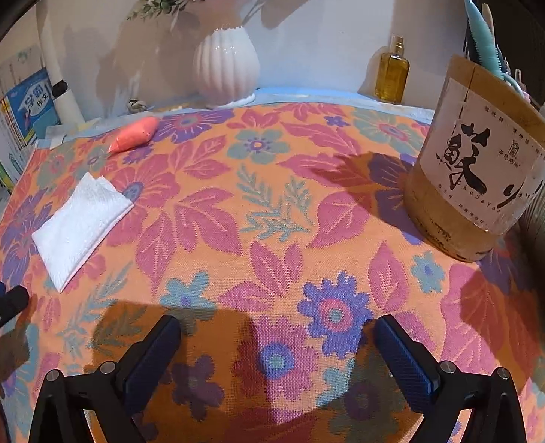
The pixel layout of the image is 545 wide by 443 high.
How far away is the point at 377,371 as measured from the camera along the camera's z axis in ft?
0.28

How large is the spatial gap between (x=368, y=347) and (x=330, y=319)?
0.083 ft

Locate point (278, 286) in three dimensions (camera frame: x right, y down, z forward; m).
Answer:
(0.003, 0.035, 0.119)

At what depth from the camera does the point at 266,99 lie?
11.79 inches

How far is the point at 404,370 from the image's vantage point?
0.07 m

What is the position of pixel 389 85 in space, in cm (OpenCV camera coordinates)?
(20.3, -24.9, 31.9)

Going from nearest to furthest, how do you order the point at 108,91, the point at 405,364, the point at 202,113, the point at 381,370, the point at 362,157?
the point at 405,364
the point at 381,370
the point at 362,157
the point at 202,113
the point at 108,91

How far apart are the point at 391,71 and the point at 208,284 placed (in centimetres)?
42.1

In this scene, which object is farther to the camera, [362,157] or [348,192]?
[362,157]

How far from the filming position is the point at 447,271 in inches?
4.69

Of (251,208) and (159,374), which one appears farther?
(251,208)

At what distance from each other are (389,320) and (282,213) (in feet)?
0.31

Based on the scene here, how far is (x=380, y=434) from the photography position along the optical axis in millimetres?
63

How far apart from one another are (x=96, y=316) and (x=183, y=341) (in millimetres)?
66

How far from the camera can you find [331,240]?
13.8cm

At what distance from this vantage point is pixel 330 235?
140 millimetres

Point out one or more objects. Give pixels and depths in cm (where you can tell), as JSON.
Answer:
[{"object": "pen holder", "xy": [486, 180]}, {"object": "small bottle", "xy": [391, 74], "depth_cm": 30.0}]

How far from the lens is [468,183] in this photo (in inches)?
3.76
